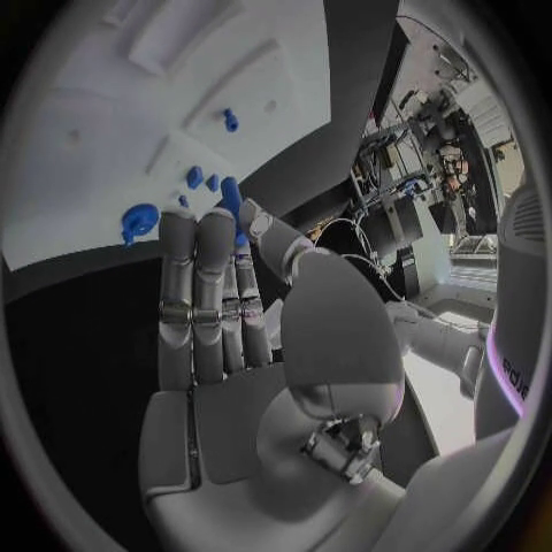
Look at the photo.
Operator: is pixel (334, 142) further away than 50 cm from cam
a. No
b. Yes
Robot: a
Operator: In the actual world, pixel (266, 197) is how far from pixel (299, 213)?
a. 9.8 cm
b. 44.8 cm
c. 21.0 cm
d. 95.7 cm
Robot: d
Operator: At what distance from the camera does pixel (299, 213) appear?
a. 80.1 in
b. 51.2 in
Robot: b
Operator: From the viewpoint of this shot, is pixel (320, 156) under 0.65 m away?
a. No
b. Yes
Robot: b
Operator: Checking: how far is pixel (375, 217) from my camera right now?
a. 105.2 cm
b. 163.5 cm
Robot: a
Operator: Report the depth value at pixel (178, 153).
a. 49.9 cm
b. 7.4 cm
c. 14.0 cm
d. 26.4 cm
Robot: c
